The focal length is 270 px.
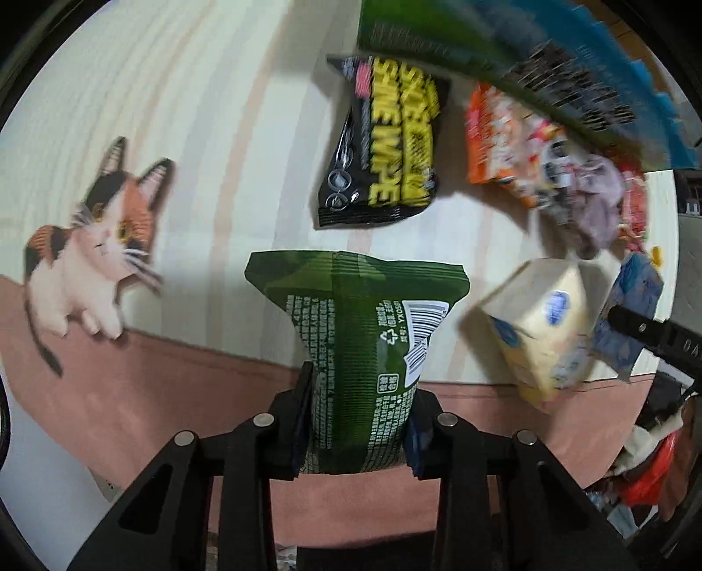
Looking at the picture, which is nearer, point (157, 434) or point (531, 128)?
point (531, 128)

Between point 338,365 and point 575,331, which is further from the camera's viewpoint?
point 575,331

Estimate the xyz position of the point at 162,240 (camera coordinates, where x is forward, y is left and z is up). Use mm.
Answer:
(104, 91, 27)

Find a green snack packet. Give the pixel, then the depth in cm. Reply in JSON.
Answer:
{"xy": [358, 352], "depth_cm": 7.4}

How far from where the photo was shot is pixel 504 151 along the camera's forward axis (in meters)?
0.095

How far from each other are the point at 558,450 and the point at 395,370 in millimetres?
196

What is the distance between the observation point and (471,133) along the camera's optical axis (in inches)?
3.95

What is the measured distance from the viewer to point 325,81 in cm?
9.9

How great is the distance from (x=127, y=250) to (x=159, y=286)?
26 millimetres

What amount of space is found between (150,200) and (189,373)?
8.6 centimetres

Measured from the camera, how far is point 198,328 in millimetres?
112

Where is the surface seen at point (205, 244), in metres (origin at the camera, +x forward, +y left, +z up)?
(0.107, 0.067, 0.024)

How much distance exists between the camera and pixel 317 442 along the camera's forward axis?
7.9cm

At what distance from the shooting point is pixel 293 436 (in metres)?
0.068

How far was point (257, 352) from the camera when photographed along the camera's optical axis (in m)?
0.116

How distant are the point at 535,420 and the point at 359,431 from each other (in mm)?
143

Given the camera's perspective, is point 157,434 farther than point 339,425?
Yes

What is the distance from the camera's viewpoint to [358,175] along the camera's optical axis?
0.336 ft
